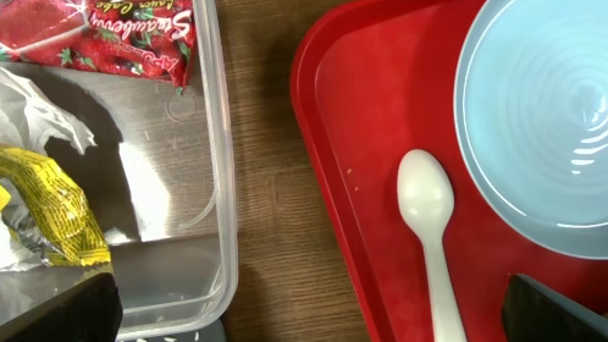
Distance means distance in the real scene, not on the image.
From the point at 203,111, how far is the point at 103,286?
0.533 ft

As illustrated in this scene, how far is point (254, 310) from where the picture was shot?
252 millimetres

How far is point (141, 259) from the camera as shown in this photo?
24.7cm

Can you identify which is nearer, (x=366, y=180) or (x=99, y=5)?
(x=99, y=5)

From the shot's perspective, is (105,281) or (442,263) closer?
(105,281)

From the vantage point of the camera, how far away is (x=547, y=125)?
24.0 centimetres

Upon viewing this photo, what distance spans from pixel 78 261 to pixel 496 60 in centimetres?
26.2

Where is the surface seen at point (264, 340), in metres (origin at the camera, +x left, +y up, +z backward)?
(0.025, -0.106, -0.253)

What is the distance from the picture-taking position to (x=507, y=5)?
23.0cm

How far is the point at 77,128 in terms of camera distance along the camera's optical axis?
215mm

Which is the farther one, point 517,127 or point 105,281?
point 517,127

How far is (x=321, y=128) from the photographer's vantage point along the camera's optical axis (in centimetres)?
23.7

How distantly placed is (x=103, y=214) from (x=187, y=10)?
13.2 centimetres

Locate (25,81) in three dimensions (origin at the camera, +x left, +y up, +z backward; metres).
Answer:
(0.146, 0.047, -0.208)

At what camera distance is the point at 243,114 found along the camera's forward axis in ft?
0.79

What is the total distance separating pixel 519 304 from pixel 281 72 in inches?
7.34

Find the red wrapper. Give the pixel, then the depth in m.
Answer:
[83, 32], 0.208 m

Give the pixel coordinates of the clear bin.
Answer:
(173, 183)

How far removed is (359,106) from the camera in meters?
0.24
